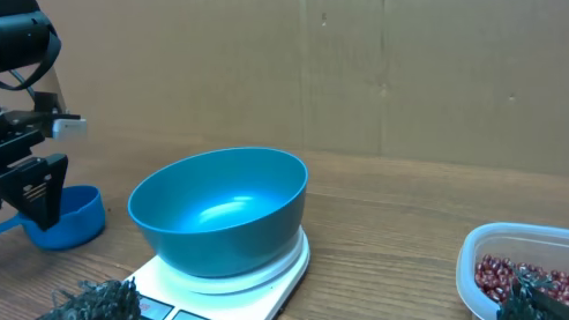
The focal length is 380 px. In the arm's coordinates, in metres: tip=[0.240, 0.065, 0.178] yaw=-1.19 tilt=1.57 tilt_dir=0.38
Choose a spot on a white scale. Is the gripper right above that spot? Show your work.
White scale: pixel (207, 317)
Where the gripper would land: below the image
Gap right in the image ≈ -0.105 m
Gap up in the image ≈ 0.156 m
Image right, in the arm's axes = (cos(yaw), sin(yaw)) = (cos(-1.19), sin(-1.19)) = (0.372, -0.928)
Image up, in the arm's axes = (-sin(yaw), cos(yaw)) = (0.928, 0.372)
Move = gap right × image right + gap up × image up = -0.105 × (0.372, -0.928) + 0.156 × (0.928, 0.372) = (0.106, 0.155) m
Target = tip + move = (0.240, 0.065) + (0.106, 0.155) = (0.346, 0.220) m
Distance to move = √(0.106² + 0.155²) = 0.188 m
Lined up (within 0.02 m)? 0.188 ≥ 0.02, so no
